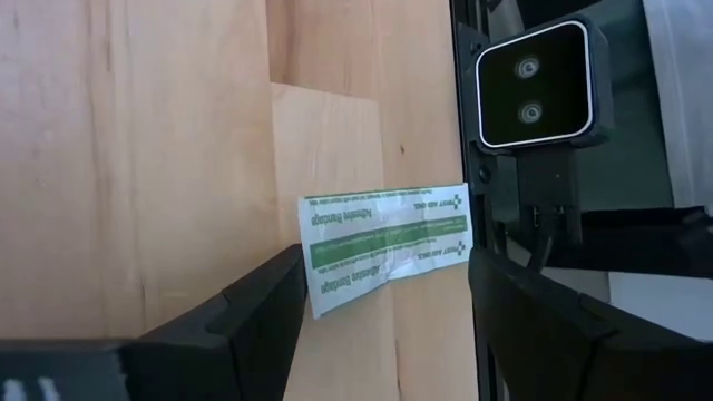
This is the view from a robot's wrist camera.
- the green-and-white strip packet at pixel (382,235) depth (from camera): 13 centimeters
